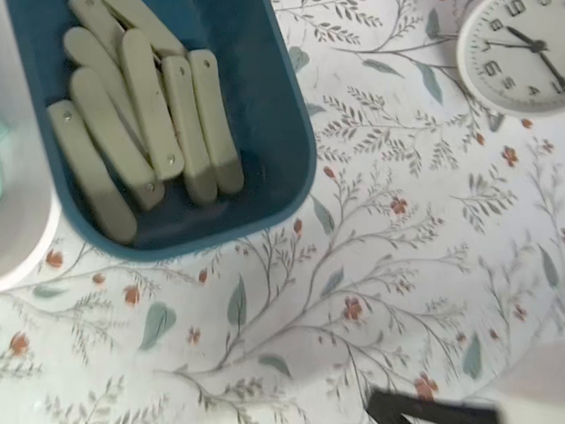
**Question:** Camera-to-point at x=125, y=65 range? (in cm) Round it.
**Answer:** around 29cm

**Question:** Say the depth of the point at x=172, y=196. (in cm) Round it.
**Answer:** around 31cm

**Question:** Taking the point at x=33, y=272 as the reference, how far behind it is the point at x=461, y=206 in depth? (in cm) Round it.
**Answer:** around 18cm

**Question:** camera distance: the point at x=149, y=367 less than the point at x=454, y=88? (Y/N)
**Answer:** Y

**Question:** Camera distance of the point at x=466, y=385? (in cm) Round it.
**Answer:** around 40cm

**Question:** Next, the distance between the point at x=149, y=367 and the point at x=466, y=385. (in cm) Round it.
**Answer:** around 24cm

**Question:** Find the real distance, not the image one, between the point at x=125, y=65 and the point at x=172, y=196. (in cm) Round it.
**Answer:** around 9cm

